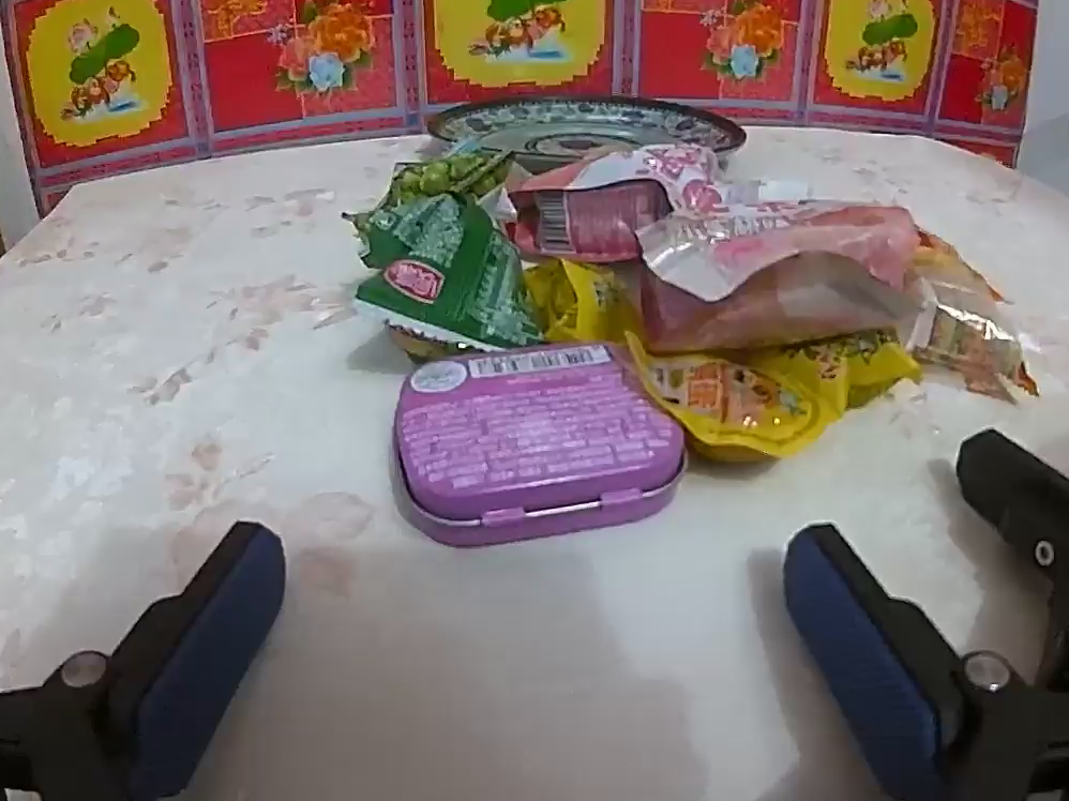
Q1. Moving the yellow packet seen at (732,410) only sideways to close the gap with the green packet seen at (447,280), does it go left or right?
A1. Left.

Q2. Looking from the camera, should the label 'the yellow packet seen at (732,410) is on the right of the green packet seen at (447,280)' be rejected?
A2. No.

